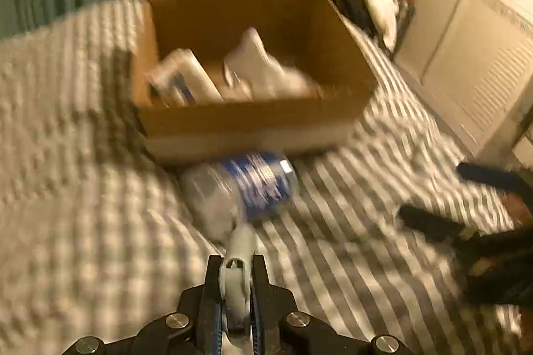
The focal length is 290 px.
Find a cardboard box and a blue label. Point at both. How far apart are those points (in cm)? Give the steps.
Cardboard box: at (298, 25), depth ≈ 34.7 cm
Blue label: at (259, 177), depth ≈ 24.4 cm
Difference in the image plane ≈ 22.5 cm
Depth difference = 34.7 − 24.4 = 10.3 cm
Total distance = √(difference in the image plane² + depth difference²) = √(22.5² + 10.3²) = 24.7 cm
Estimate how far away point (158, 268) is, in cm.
18.1
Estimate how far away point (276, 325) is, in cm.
7.6
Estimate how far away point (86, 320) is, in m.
0.142
